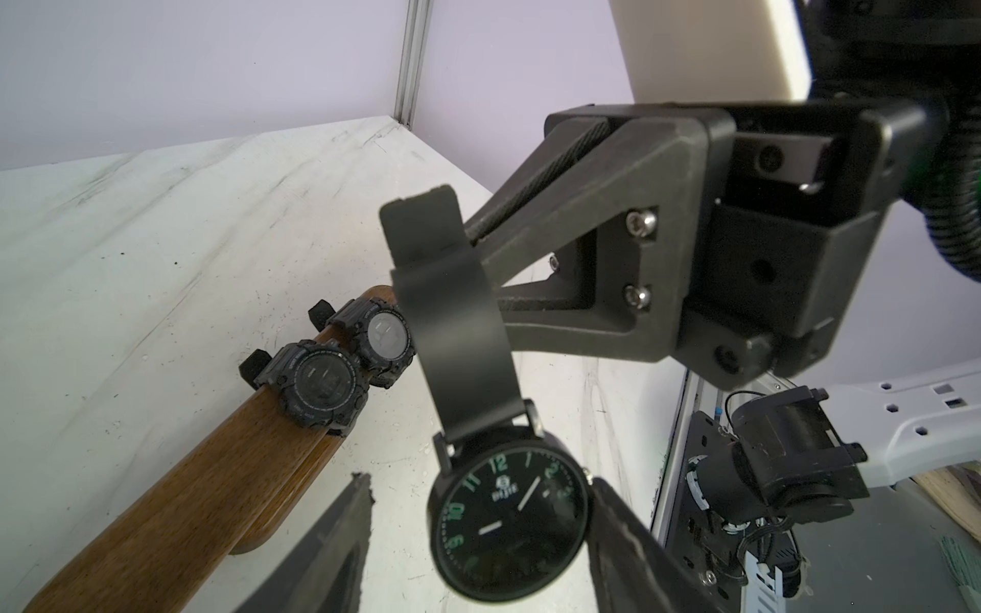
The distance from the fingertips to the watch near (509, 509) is 2 centimetres.
